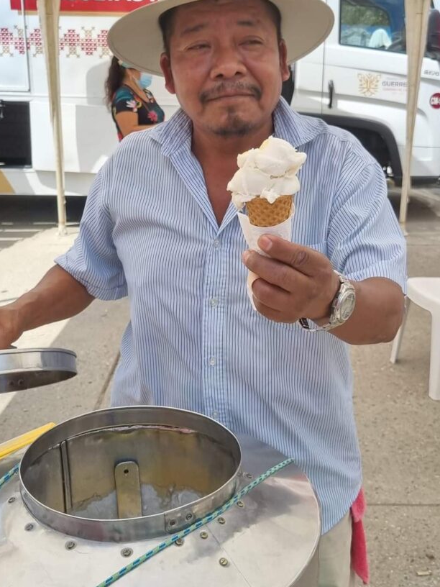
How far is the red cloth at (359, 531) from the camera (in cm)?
146.9
